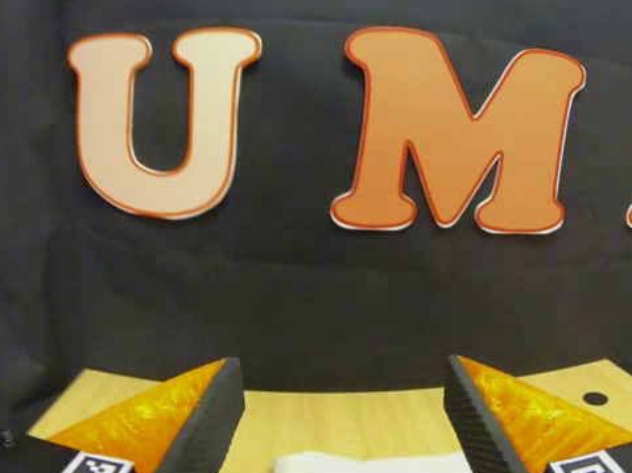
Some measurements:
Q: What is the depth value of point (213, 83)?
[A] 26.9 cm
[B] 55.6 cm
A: B
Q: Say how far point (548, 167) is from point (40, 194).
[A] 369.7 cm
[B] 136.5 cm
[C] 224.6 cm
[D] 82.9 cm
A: D
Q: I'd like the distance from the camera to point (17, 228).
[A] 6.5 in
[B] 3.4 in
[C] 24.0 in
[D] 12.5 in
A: C
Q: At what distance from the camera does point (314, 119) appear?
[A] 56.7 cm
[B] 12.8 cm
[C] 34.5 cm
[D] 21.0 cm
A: A
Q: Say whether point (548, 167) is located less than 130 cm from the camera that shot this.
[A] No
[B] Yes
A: B
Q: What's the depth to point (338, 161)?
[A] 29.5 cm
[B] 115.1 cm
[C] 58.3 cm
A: C
